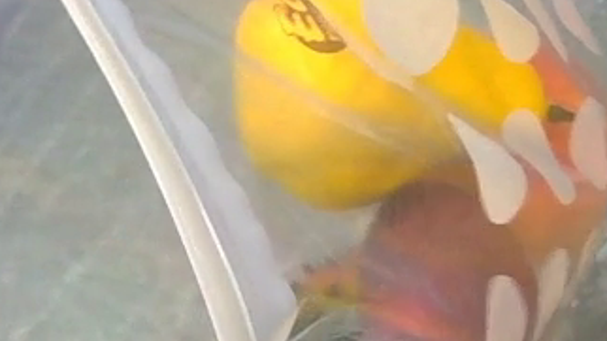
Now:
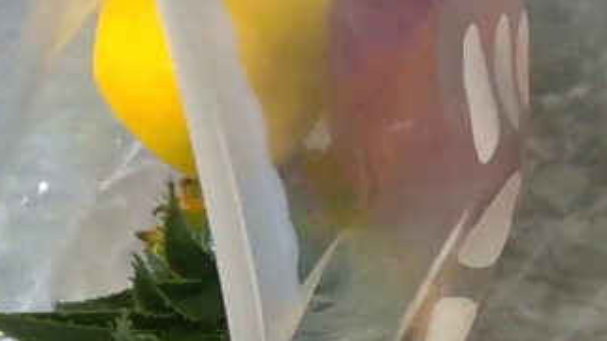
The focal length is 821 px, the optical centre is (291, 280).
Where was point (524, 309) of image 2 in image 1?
out of view
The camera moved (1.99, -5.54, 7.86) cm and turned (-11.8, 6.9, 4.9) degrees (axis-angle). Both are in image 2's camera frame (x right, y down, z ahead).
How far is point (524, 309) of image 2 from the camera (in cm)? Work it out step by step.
Match in image 1: out of view, so can't triangulate
Depth ~ 31.4 cm
